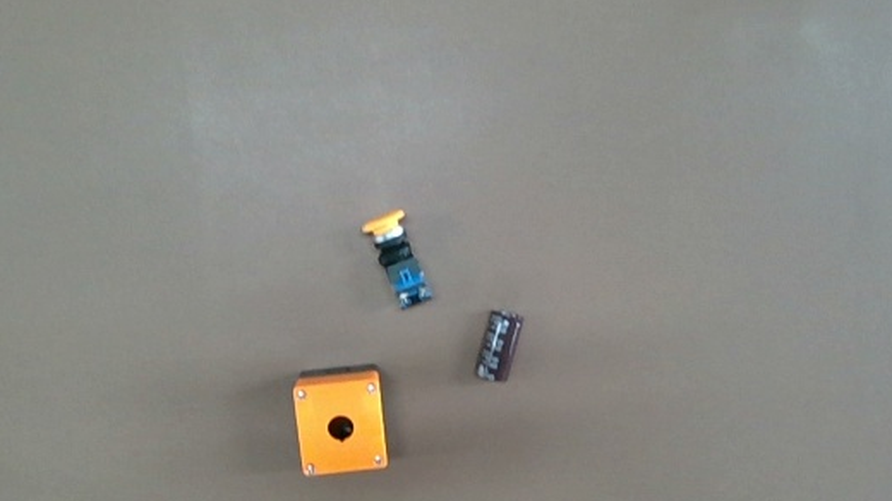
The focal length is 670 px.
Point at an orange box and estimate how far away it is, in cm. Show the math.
Location: (337, 400)
Endpoints: (297, 424), (381, 416)
Size in pixels = √((381 - 297)² + (424 - 416)²) = 84 px
Real size ≈ 7.0 cm
Distance from the camera = focal length · real size / size in pixels = 670 · 7.0 / 84 = 55.8 cm
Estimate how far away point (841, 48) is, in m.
0.597
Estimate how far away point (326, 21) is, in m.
0.563
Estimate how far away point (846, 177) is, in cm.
61.7
